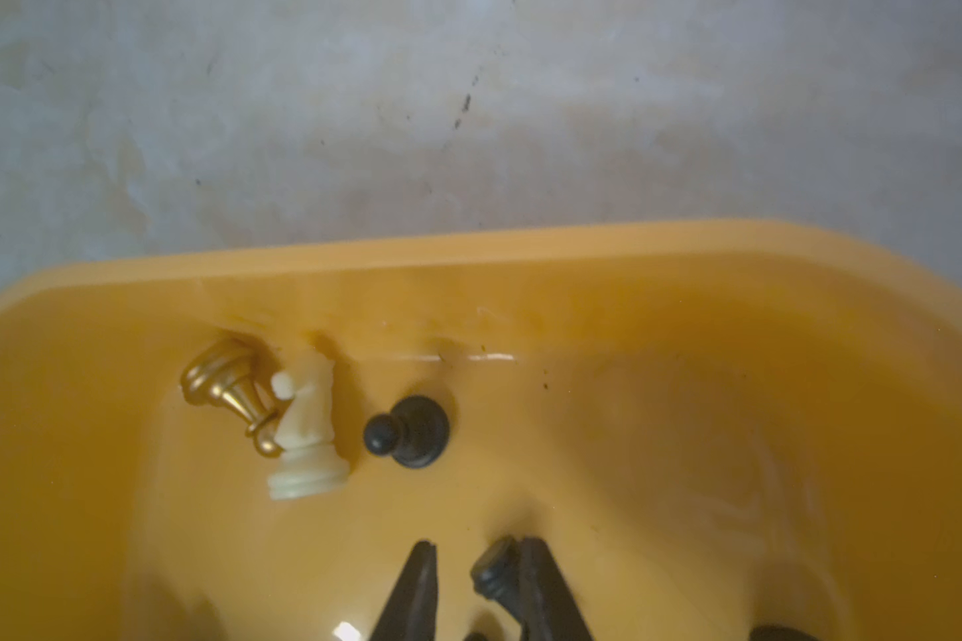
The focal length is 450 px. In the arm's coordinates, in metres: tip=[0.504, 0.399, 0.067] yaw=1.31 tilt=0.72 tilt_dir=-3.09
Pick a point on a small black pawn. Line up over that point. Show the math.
Small black pawn: pixel (406, 434)
Going straight down, the gripper lands at: (519, 498)
Error right in the image: about -0.029 m
Error up in the image: about 0.018 m
Image right, in the arm's axes = (cos(yaw), sin(yaw)) = (cos(1.31), sin(1.31)) = (0.258, 0.966)
Image up, in the arm's axes = (-sin(yaw), cos(yaw)) = (-0.966, 0.258)
Move = error right * image right + error up * image up = -0.029 * (0.258, 0.966) + 0.018 * (-0.966, 0.258) = (-0.025, -0.023) m
New position = tip + move = (0.504, 0.399) + (-0.025, -0.023) = (0.479, 0.376) m
Length of the move = sqrt((-0.025)^2 + (-0.023)^2) = 0.034 m
Lined up before the move (within 0.02 m)? 0.034 >= 0.02, so no
